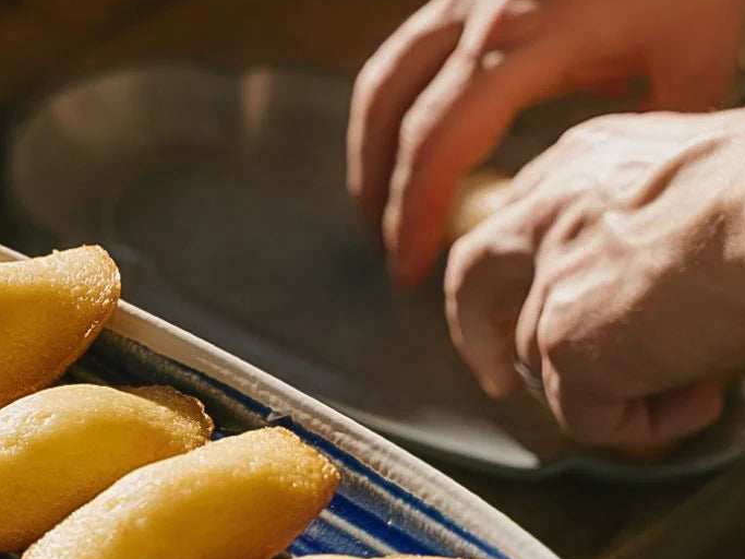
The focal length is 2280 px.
**Work out whether the blue and white ceramic platter or the grey ceramic plate is the more distant one.
(1) the blue and white ceramic platter
(2) the grey ceramic plate**
(2) the grey ceramic plate

